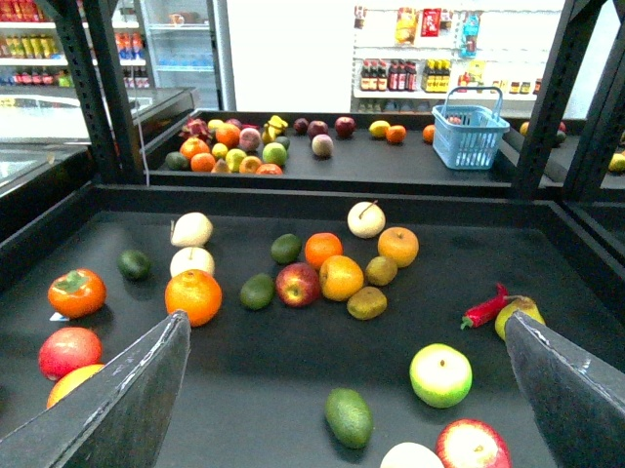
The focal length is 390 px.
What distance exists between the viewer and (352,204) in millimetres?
1009

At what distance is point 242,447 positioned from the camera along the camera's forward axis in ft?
1.641

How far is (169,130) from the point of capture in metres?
1.571

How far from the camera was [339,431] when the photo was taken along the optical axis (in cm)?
49.0

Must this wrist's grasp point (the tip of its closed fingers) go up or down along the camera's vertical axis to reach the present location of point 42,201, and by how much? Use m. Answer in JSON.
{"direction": "up", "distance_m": 0.110}

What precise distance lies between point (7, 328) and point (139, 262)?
23.9cm

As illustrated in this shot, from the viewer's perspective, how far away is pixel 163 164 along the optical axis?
1.428 meters

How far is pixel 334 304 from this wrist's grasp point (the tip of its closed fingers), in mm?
648

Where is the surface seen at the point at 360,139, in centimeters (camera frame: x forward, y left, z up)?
(168.2, -21.0, 43.0)

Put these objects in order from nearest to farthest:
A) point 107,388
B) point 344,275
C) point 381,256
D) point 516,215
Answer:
point 107,388
point 344,275
point 381,256
point 516,215

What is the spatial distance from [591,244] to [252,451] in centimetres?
78.9

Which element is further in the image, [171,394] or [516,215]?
[516,215]

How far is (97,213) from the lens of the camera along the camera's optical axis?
104.7 centimetres

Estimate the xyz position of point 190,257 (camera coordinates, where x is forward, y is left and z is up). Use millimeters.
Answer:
(753, 235, -37)

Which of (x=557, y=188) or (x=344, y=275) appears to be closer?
(x=344, y=275)

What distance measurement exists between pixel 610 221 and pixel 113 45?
133.9 cm

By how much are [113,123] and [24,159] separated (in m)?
0.230

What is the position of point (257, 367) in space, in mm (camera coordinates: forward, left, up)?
(611, 87, -202)

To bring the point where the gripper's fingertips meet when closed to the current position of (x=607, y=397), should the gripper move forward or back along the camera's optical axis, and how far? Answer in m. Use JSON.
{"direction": "back", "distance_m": 0.031}

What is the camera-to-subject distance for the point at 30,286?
0.776 metres

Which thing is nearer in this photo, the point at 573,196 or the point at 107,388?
the point at 107,388

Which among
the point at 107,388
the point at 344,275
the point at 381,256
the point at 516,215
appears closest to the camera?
the point at 107,388

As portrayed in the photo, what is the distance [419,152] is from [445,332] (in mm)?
1012

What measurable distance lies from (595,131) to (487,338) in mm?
653

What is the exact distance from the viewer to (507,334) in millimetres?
101

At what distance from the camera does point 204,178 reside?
1127 mm

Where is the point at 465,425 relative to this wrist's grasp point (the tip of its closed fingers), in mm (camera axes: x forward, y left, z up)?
(363, -176, -202)
